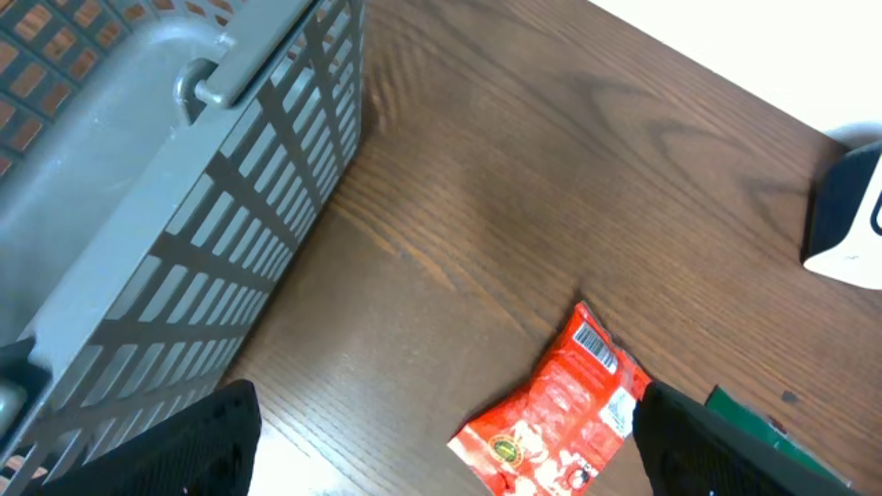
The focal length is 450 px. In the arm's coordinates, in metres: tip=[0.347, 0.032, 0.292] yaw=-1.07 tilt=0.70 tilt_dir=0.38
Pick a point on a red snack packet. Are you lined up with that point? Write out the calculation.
Red snack packet: pixel (538, 447)
Spot straight below the gripper: (405, 369)
Offset right in the image ≈ 0.106 m
Offset up in the image ≈ -0.058 m
Image right, in the arm's axes = (cos(yaw), sin(yaw)) = (cos(-1.07), sin(-1.07)) = (0.480, -0.877)
Image up, in the arm's axes = (-sin(yaw), cos(yaw)) = (0.877, 0.480)
Move = offset right * image right + offset up * image up = 0.106 * (0.480, -0.877) + (-0.058) * (0.877, 0.480) = (0.000, -0.121) m
Goal = tip + move = (0.347, 0.032) + (0.000, -0.121) = (0.347, -0.089) m
Length of the move = sqrt(0.000^2 + (-0.121)^2) = 0.121 m
Lined up (within 0.02 m)? 0.121 >= 0.02, so no
